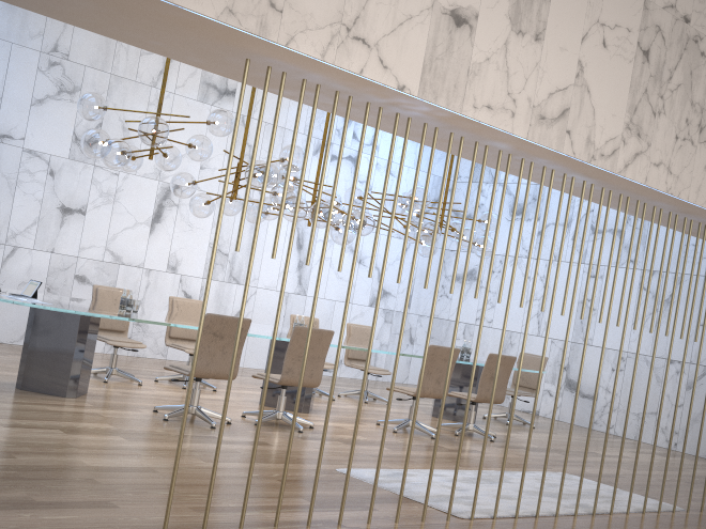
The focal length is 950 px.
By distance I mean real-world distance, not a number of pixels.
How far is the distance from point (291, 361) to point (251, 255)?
404 cm

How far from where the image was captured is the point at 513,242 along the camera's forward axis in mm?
16127

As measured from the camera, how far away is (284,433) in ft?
28.5

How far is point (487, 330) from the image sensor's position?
16254 millimetres

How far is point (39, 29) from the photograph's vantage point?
39.2 feet

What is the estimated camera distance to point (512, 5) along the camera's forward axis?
578cm

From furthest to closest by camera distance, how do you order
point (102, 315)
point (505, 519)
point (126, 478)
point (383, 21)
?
point (102, 315) → point (505, 519) → point (126, 478) → point (383, 21)

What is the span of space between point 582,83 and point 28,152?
8.03 metres

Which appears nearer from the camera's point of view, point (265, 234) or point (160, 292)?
point (160, 292)

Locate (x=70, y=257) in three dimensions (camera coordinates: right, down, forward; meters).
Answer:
(-3.76, -0.10, 12.49)

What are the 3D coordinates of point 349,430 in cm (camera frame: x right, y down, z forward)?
(-4, 169, 968)

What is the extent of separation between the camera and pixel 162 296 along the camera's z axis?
1347cm

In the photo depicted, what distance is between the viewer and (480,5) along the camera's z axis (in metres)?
5.59

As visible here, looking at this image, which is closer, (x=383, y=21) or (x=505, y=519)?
(x=383, y=21)

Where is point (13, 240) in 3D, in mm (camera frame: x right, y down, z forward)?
(-4324, -299, 11966)

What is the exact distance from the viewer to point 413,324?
55.5 feet

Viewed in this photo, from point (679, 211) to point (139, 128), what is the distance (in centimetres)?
473

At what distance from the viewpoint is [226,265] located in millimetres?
14154

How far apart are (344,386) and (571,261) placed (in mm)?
7961

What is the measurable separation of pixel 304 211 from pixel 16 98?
4.48 m

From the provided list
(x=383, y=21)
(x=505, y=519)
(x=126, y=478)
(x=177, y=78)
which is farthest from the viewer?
(x=177, y=78)

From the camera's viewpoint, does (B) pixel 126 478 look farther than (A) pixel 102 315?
No

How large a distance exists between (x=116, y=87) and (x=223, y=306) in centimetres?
357
